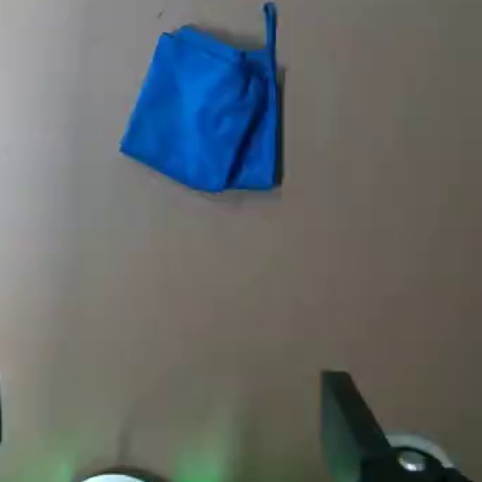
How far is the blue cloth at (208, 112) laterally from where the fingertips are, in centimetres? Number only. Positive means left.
-2

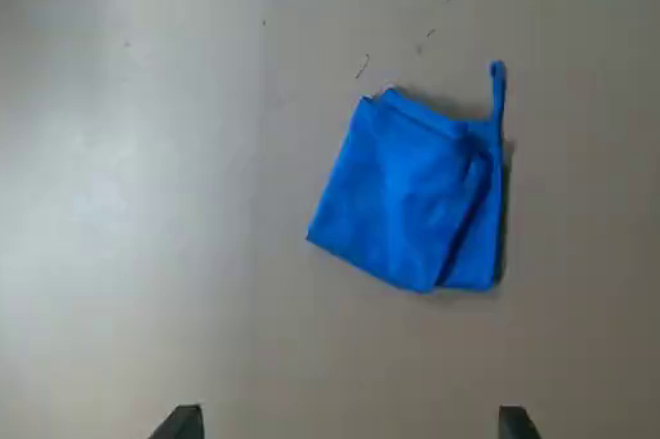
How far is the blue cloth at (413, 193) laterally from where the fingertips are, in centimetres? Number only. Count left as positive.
-3

